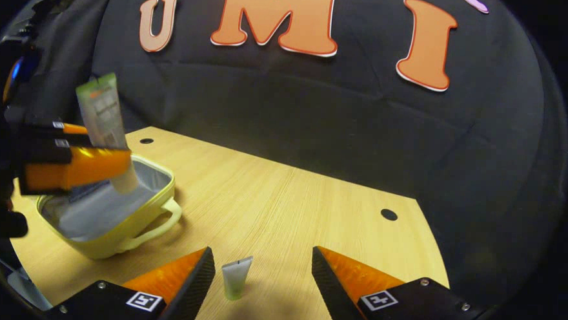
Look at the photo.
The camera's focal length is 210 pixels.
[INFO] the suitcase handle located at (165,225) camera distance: 267 millimetres
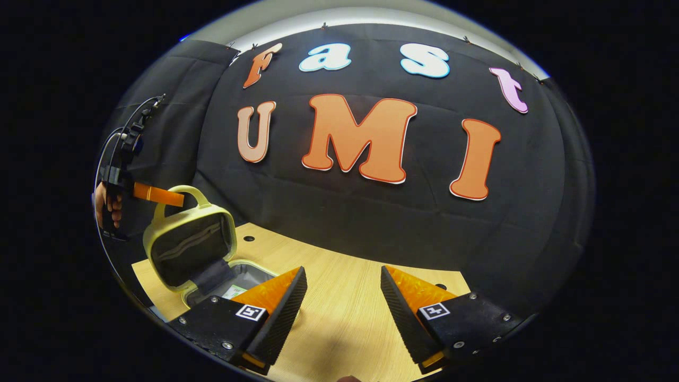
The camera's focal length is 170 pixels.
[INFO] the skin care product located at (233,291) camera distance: 348 millimetres
